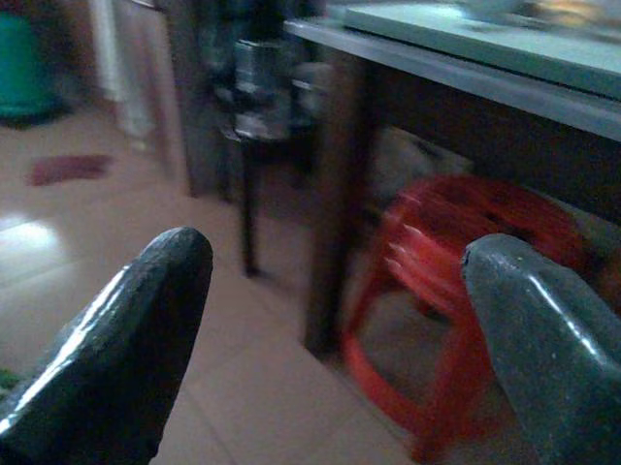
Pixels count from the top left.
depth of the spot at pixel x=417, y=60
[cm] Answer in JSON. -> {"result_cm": 42.7}
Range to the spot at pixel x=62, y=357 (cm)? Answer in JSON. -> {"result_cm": 5.6}
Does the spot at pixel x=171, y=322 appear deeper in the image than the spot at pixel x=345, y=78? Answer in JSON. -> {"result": false}
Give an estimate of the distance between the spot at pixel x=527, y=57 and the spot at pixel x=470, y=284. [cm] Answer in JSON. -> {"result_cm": 38.3}
